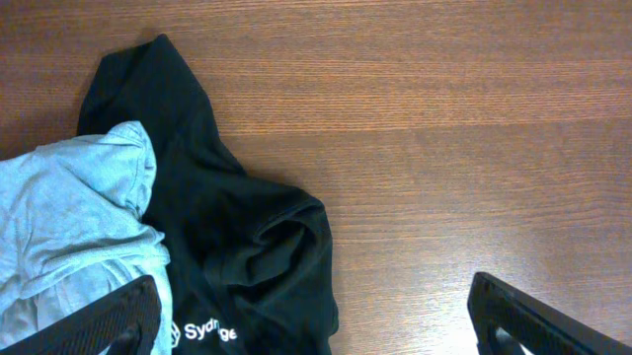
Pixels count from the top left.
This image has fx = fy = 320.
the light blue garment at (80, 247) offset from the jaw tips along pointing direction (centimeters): 11.8
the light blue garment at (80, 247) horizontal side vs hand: left
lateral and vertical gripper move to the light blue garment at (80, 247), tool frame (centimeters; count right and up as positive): (-17.5, -7.8)
